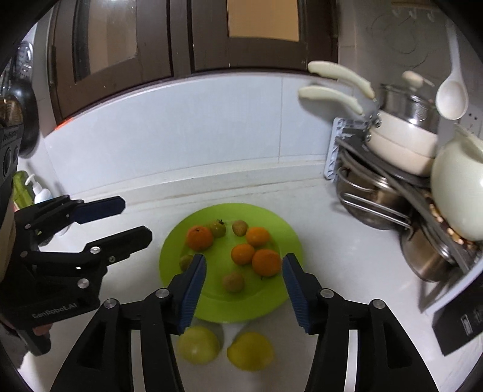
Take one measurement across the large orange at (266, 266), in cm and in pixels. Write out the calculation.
Real span ≈ 3.9 cm
Edges: (266, 248), (266, 276)
Span in pixels = 276 − 248 = 28 px
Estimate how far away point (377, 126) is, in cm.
25.2
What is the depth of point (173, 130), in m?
0.33
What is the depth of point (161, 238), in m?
0.32
